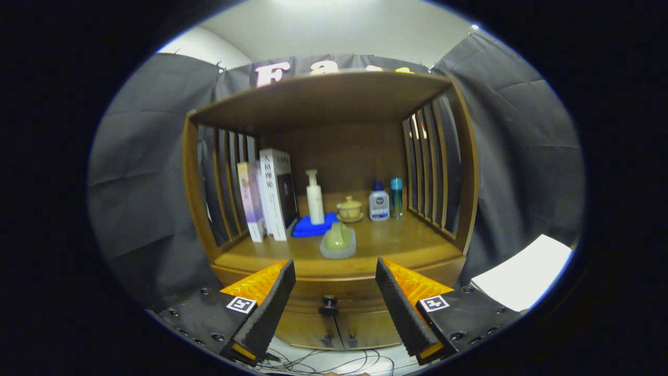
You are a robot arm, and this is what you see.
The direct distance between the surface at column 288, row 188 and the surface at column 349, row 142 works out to 26.3 cm.
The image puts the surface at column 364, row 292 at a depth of 25.1 cm.
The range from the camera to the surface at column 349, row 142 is 55.2 cm.
